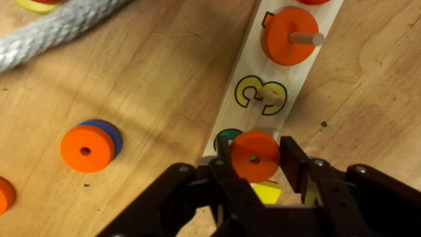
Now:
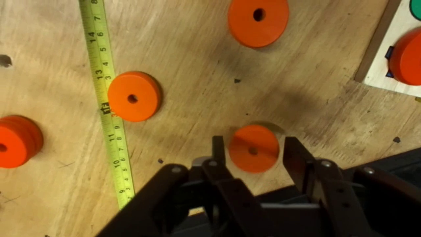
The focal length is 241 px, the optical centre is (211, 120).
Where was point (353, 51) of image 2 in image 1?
hidden
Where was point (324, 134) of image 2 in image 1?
hidden
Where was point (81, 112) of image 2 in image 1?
out of view
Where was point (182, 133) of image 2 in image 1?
[39, 223]
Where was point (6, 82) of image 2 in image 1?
out of view
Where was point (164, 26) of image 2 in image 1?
[14, 142]
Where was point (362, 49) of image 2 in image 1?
hidden
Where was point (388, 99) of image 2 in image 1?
hidden
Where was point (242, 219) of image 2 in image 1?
on the gripper
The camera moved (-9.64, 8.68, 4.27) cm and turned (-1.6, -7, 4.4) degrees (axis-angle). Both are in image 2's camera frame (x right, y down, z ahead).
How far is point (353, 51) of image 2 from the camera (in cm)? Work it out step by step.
In image 1: hidden, so can't triangulate
Estimated depth ≈ 17.2 cm
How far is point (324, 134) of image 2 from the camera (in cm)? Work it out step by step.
In image 1: hidden, so can't triangulate
Estimated depth ≈ 19.7 cm
